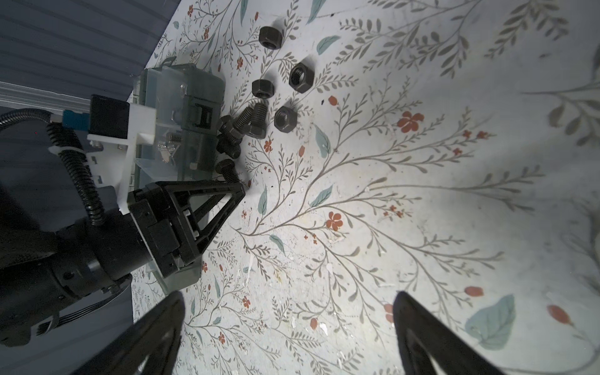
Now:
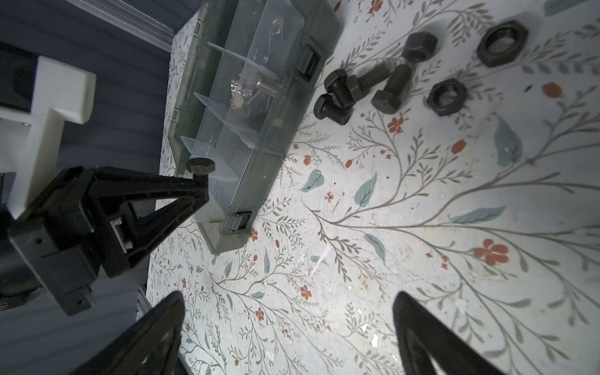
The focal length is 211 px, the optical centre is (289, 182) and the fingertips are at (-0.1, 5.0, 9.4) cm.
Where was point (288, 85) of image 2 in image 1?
[190, 136]
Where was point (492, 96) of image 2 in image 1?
[309, 112]
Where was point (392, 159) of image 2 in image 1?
[272, 171]
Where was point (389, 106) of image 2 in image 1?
[261, 133]
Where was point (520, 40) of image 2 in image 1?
[305, 74]
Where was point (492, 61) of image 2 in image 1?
[298, 90]
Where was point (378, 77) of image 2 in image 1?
[249, 114]
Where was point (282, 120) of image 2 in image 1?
[196, 163]
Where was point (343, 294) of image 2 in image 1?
[268, 292]
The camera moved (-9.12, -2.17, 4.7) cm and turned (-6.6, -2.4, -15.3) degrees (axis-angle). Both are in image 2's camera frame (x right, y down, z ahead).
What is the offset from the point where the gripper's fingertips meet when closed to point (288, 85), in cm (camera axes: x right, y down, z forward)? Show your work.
Same point in image 1: (190, 136)
Lens distortion: small
Corrected for the turn = (190, 136) rotated by (6.6, 2.4, 15.3) degrees = (216, 87)
Disparity in x = 216 − 288 = -72 px
Pixels from centre = 216 − 289 = -73 px
Depth = (focal length × move right − pixels from centre × move ahead) ÷ disparity = (211 × (-9.12) − (-73) × 4.7) ÷ (-72) = (-1924.32 − (-343.1)) ÷ (-72) = -1581.22 ÷ (-72) = 22.0 cm
Right of the camera ≈ -0.1 cm
Down from the camera ≈ -9.5 cm
Offset = (right, down, depth) − fingertips = (-0.1, -9.5, 22.0) − (-0.1, 5.0, 9.4) = (0.0, -14.5, 12.6) cm
Between the fingers? no
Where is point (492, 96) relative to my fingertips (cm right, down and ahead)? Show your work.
Same point in image 1: (309, 112)
Lens distortion: small
Corrected for the turn = (309, 112) rotated by (6.6, 2.4, 15.3) degrees = (341, 93)
Disparity in x = 341 − 492 = -151 px
Pixels from centre = 341 − 289 = 52 px
Depth = (focal length × move right − pixels from centre × move ahead) ÷ disparity = (211 × (-9.12) − 52 × 4.7) ÷ (-151) = (-1924.32 − 244.4) ÷ (-151) = -2168.72 ÷ (-151) = 14.4 cm
Right of the camera ≈ 14.0 cm
Down from the camera ≈ -5.5 cm
Offset = (right, down, depth) − fingertips = (14.0, -5.5, 14.4) − (-0.1, 5.0, 9.4) = (14.1, -10.5, 5.0) cm
Between the fingers? no
